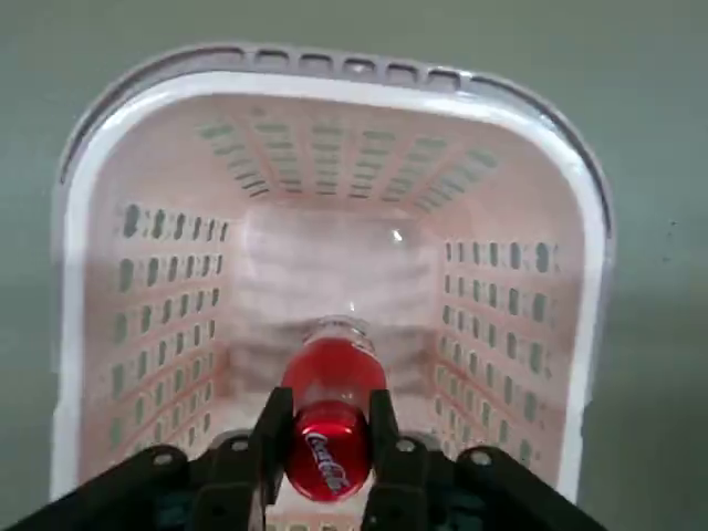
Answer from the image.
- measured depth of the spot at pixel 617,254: 0.33 m
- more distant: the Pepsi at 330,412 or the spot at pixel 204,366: the spot at pixel 204,366
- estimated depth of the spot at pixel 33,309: 0.31 m
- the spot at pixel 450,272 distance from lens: 0.30 m
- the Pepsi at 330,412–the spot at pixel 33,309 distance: 0.29 m
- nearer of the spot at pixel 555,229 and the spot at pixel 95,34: the spot at pixel 555,229
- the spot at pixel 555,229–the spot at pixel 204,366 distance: 0.22 m
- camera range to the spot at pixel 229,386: 0.32 m
